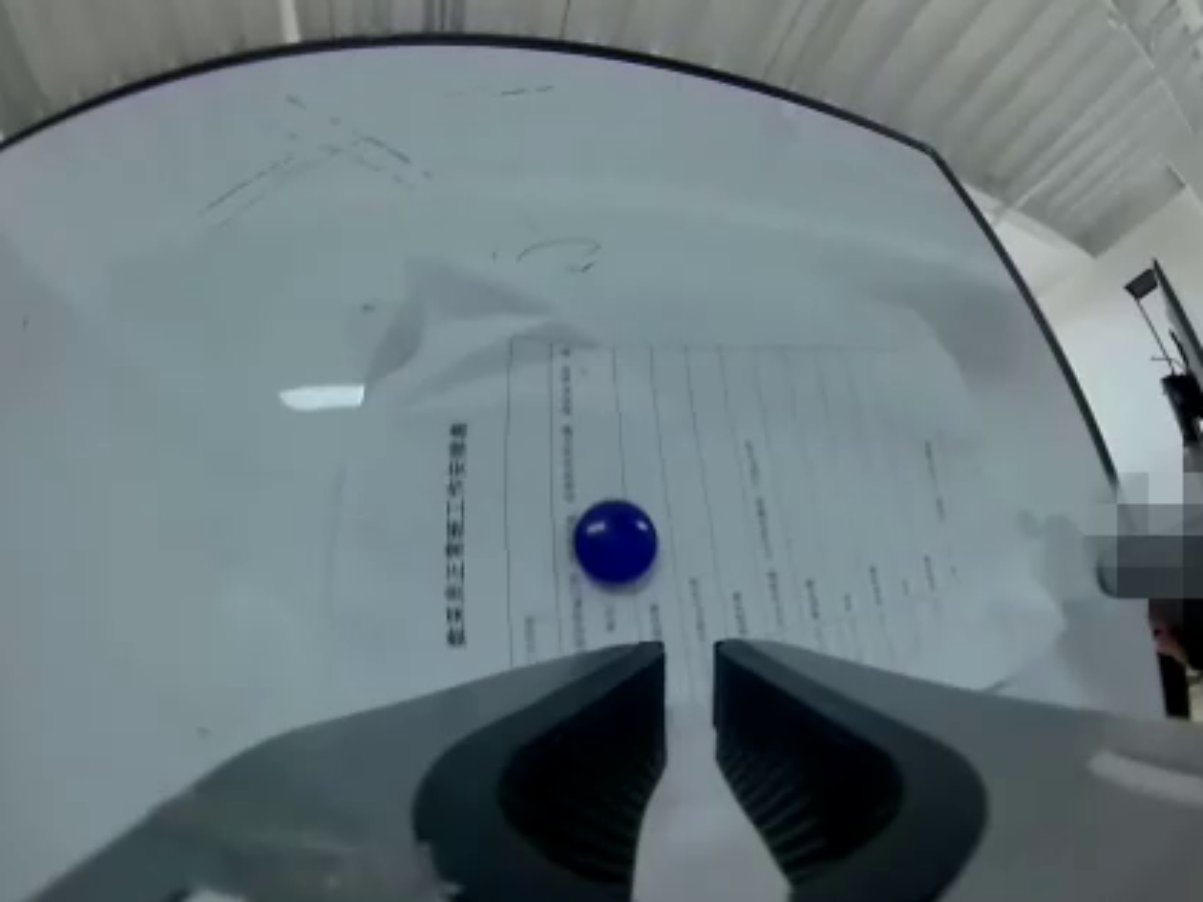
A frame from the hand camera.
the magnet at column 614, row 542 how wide About 3 centimeters
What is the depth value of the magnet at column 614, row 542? About 15 centimeters
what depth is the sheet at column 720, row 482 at About 18 centimeters
